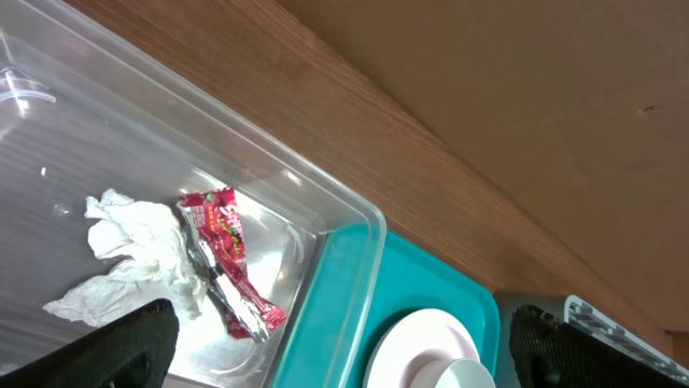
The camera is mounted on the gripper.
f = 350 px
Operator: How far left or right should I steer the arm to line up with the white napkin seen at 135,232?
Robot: About 0.162m to the left.
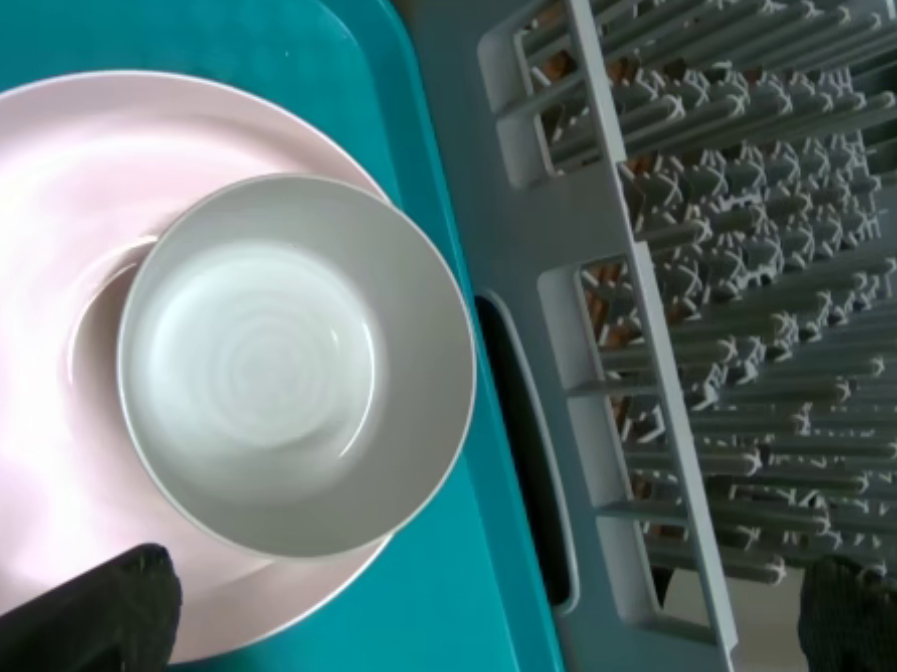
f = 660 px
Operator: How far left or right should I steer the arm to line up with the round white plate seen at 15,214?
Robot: About 0.141m to the left.
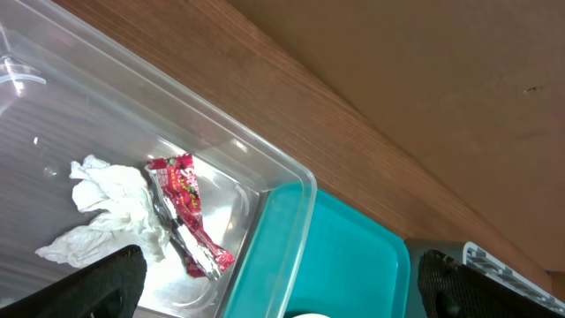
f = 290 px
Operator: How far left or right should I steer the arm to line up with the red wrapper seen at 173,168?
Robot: About 0.113m to the left.
